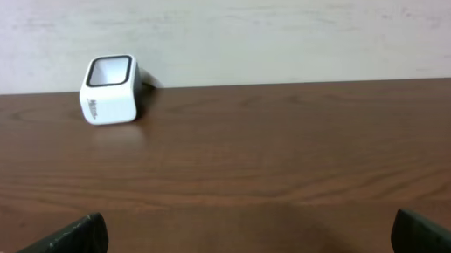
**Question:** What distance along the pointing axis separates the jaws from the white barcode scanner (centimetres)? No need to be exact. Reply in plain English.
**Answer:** About 38 cm, forward only.

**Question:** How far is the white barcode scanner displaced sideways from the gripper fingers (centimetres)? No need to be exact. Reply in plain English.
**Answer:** It's 23 cm left.

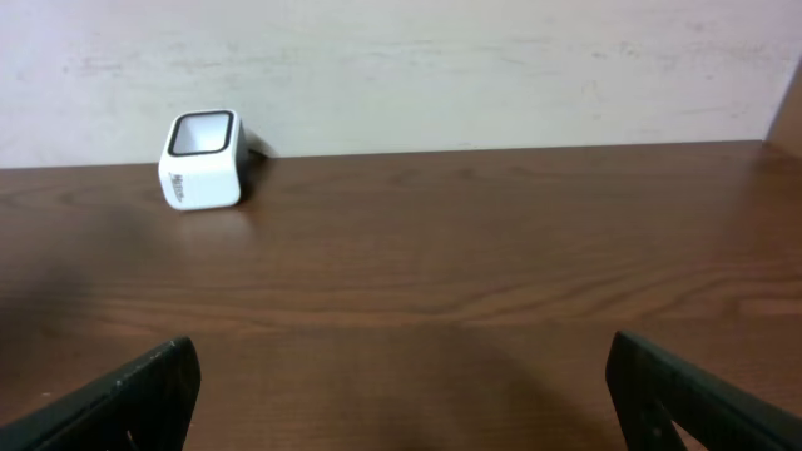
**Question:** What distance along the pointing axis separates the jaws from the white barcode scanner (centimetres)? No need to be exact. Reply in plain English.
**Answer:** About 39 cm, forward only.

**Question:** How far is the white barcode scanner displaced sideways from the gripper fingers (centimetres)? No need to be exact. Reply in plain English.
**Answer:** It's 23 cm left.

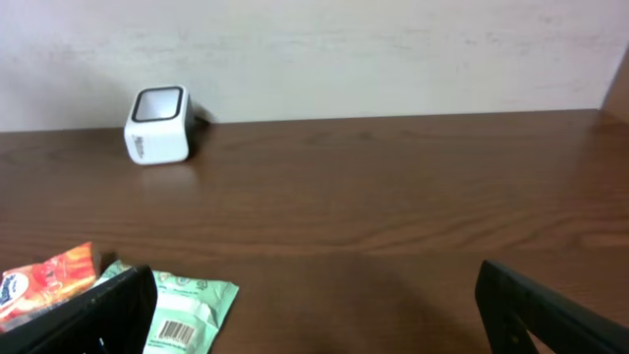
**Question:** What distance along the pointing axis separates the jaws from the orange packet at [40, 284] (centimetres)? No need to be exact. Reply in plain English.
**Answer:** About 13 cm, forward only.

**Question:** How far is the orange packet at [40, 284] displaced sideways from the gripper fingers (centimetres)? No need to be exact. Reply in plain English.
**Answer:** It's 23 cm left.

